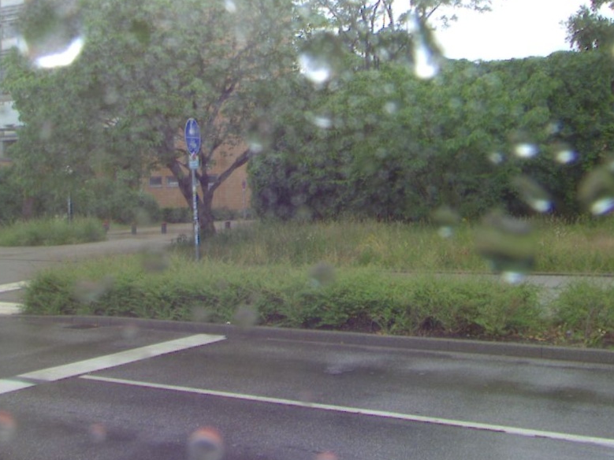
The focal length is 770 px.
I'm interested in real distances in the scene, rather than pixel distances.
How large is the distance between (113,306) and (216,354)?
196 centimetres

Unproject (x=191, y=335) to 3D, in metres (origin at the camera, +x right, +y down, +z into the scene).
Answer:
(-1.58, 1.38, 10.39)

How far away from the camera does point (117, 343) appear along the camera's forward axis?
9.52 m

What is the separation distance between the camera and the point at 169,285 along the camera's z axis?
36.7 ft

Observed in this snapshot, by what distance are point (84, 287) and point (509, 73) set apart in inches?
767

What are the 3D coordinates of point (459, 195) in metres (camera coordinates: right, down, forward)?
(4.49, -0.98, 23.64)

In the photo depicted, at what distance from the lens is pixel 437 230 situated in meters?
21.0

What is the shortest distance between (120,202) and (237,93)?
83.2 ft

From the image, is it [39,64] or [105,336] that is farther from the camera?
[39,64]

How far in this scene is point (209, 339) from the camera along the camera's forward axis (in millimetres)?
9982

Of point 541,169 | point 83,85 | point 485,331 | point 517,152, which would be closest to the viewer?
point 485,331

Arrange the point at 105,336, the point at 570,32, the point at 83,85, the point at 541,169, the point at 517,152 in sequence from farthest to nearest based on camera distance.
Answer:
1. the point at 541,169
2. the point at 517,152
3. the point at 83,85
4. the point at 105,336
5. the point at 570,32

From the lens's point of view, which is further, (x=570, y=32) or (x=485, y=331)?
(x=485, y=331)

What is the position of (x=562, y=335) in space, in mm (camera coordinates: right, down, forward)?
(2921, 1175, 9312)

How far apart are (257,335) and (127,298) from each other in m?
2.45

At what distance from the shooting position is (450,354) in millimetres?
8812

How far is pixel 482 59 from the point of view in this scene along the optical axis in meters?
27.8

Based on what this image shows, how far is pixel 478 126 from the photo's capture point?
2017 centimetres

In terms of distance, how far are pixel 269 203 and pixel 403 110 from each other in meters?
8.74

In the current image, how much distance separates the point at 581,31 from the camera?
27.3 ft

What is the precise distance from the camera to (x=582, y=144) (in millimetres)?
26352

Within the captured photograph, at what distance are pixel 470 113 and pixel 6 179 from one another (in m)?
32.1

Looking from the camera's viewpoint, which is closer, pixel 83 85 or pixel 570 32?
pixel 570 32
